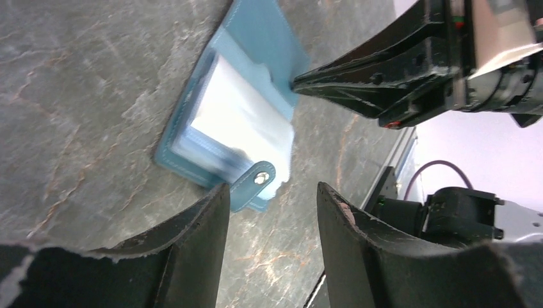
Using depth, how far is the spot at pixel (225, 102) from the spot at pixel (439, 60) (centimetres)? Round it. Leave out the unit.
13
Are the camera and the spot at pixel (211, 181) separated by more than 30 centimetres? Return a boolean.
false
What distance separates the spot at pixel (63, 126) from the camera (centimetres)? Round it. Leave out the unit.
13
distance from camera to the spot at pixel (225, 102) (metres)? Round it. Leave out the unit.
0.18
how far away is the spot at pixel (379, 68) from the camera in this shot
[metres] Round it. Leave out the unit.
0.19
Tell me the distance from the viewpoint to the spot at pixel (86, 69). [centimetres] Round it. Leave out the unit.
13
